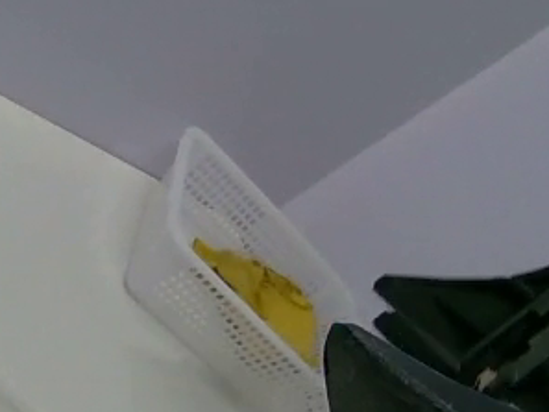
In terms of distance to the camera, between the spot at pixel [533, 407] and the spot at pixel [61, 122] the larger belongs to the spot at pixel [61, 122].
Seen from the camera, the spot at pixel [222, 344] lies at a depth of 77.0 cm.
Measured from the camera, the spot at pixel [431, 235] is 98.9 cm away.
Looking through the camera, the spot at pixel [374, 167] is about 106.8 cm away.
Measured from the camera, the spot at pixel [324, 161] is 107.6 cm away.
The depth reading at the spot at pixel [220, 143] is 96.3 cm.
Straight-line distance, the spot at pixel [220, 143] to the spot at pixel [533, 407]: 59.4 cm.
